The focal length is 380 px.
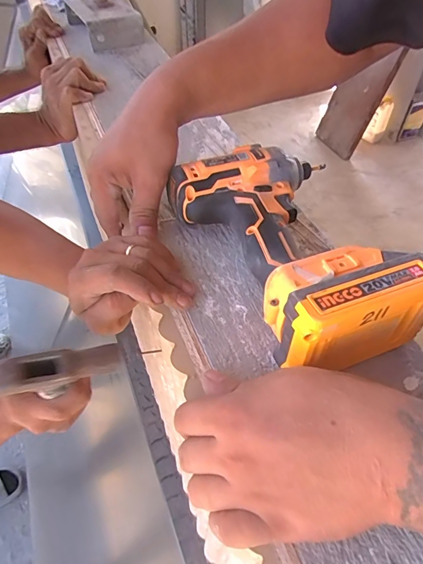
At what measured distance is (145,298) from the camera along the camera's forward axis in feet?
0.940

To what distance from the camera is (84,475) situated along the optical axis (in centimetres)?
138.6

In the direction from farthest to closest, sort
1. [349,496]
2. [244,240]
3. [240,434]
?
[244,240] > [240,434] > [349,496]

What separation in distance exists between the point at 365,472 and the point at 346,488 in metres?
0.013

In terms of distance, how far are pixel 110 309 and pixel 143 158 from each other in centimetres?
13.8

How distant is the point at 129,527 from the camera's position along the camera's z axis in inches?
51.61

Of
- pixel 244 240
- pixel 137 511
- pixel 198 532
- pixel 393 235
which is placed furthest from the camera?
pixel 393 235

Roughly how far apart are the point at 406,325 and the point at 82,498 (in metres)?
1.436

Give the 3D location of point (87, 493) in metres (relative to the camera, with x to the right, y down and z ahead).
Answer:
(-0.454, 0.780, 1.353)

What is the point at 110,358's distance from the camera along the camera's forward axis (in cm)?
29.3

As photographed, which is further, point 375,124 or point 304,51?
point 375,124

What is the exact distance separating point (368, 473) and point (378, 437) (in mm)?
18

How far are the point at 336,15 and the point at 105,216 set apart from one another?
259 millimetres

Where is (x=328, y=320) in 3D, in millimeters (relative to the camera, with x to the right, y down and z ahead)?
(68, 23, 220)

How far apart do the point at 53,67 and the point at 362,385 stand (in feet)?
2.019

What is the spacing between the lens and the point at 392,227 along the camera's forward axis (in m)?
1.811

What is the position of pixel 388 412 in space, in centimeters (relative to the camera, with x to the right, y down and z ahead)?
(8.8, 6.5, 18.5)

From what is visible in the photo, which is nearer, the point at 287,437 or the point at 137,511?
the point at 287,437

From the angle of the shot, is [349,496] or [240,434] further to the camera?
[240,434]

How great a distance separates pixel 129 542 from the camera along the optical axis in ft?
4.163

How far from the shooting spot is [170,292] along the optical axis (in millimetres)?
308

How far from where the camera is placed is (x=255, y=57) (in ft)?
1.163

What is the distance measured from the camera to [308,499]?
7.27 inches
